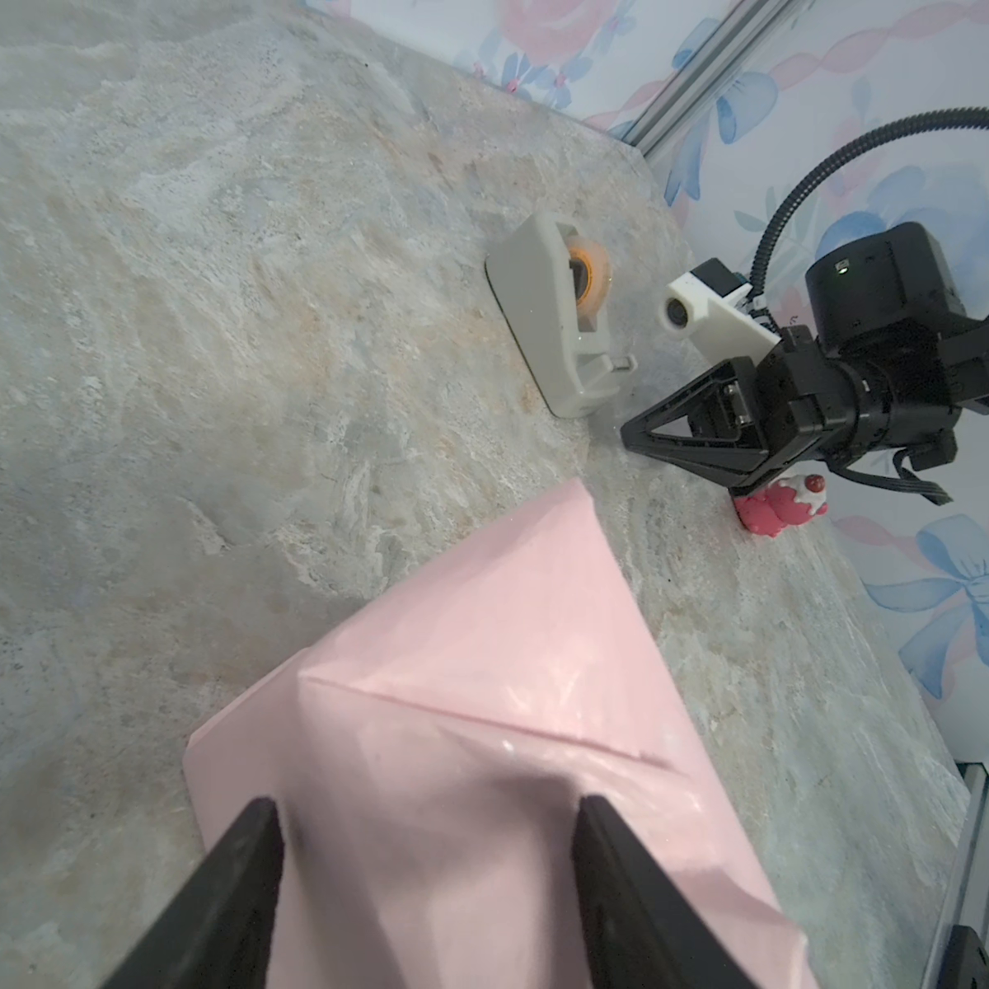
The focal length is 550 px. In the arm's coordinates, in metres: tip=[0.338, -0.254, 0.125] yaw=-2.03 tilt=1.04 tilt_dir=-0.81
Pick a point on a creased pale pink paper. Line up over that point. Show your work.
Creased pale pink paper: at (485, 698)
Spot straight below the gripper: (427, 828)
Offset right in the picture ≈ 0.005 m
Offset up in the picture ≈ 0.018 m
Picture right, in the arm's axes = (cos(yaw), sin(yaw)) = (cos(-2.03), sin(-2.03)) = (-0.443, -0.896)
Picture up, in the arm's axes = (-sin(yaw), cos(yaw)) = (0.896, -0.443)
Move = offset right × picture right + offset up × picture up = 0.005 × (-0.443, -0.896) + 0.018 × (0.896, -0.443) = (0.014, -0.012) m
New position = tip + move = (0.338, -0.254) + (0.014, -0.012) = (0.352, -0.266) m
Distance to move = √(0.014² + (-0.012)²) = 0.018 m
Already lined up (within 0.02 m)? 0.018 < 0.02, so yes
